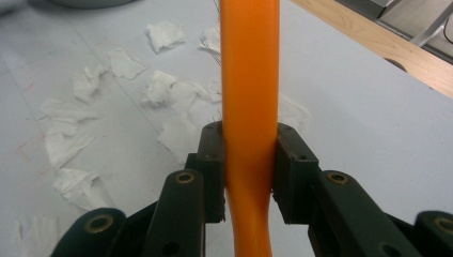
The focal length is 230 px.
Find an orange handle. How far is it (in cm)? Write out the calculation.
Pixel: (249, 16)
Edge pixels: (223, 128), (276, 128)
Size in the image = 276 - 223 = 53 px
True size ≈ 2.0 cm
Distance from the camera = focal length * true size / size in the image = 230 * 2.0 / 53 = 8.7 cm
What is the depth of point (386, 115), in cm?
26.8
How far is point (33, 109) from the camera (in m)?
0.249
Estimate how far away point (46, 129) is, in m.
0.238
